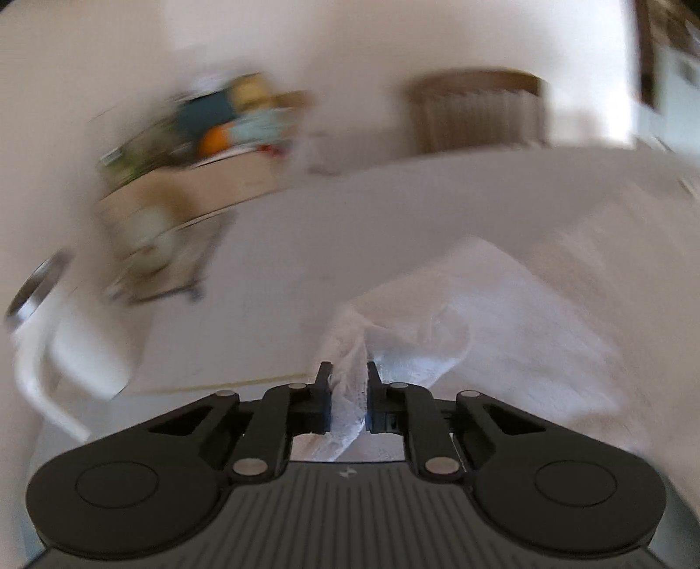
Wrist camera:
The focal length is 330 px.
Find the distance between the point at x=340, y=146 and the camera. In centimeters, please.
93.8cm

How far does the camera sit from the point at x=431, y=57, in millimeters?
740mm

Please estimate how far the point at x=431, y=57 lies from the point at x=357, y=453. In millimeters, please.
987mm

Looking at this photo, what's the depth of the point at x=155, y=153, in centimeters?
45.2cm

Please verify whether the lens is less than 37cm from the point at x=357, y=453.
yes

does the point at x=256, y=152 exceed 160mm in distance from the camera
yes

